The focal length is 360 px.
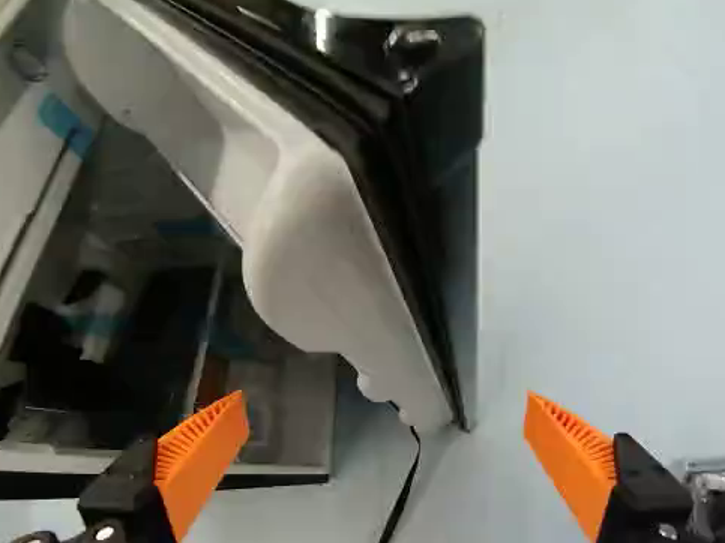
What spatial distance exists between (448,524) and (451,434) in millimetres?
180

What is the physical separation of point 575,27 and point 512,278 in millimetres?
1102

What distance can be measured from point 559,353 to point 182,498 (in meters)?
0.877

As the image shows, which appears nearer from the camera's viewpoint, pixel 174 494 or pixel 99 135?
pixel 174 494

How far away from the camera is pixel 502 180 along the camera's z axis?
111.2 cm

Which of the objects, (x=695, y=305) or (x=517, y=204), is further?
(x=517, y=204)

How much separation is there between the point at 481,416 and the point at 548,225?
1.873 feet

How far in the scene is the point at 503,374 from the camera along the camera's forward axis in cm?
81.0

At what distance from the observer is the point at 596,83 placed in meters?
1.226

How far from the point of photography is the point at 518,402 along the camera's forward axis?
76.2 cm

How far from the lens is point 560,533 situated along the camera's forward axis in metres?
0.604

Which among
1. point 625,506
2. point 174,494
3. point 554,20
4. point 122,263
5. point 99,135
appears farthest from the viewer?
point 554,20

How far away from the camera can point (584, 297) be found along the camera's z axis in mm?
862

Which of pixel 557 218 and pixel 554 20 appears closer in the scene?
pixel 557 218

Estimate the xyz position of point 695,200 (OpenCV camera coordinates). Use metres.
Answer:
(0.892, -0.193, 0.920)

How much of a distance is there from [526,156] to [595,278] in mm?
462

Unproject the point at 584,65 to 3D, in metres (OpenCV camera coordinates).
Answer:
(0.771, -0.709, 1.282)

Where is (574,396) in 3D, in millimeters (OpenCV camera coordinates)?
(480, 283, 750)

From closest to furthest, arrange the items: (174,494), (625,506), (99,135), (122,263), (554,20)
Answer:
(625,506)
(174,494)
(99,135)
(122,263)
(554,20)

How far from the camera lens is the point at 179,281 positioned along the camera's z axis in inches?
26.21

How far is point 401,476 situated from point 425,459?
0.209 feet

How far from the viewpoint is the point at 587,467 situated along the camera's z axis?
113 mm

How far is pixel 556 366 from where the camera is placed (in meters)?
0.793
